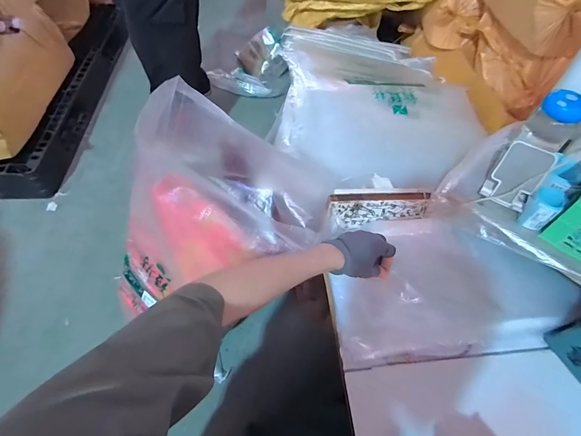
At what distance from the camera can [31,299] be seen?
1024mm

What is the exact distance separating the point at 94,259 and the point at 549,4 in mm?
1474

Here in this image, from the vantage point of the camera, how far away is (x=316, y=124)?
3.006 feet

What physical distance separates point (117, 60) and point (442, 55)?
5.252 ft

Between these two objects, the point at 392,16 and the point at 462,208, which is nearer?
the point at 462,208

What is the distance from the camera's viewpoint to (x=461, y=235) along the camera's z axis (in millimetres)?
608

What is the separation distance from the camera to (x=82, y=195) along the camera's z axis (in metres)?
1.271

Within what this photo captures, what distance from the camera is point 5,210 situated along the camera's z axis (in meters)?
1.252

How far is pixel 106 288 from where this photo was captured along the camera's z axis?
1.037 metres

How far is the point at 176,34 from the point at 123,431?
1.131 m

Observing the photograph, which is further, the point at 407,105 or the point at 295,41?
the point at 295,41

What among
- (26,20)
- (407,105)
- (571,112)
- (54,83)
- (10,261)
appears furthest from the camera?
(54,83)

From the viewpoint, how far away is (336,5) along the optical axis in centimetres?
143.5

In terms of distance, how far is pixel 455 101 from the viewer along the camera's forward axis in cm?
111.4

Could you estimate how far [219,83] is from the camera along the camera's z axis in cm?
172.7

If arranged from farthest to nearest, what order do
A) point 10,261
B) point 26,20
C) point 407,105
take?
point 26,20, point 10,261, point 407,105

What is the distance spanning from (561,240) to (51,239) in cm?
141.1

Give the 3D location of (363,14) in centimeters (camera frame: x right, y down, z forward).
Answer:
(32.0, -89.2, 147.1)

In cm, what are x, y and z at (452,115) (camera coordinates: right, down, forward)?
(48.9, -30.9, 101.5)

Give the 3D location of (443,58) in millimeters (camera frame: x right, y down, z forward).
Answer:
(636, -663, 1396)

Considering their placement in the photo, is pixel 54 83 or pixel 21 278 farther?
pixel 54 83

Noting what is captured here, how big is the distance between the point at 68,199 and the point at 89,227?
0.621 ft

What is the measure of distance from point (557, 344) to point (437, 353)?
186 millimetres
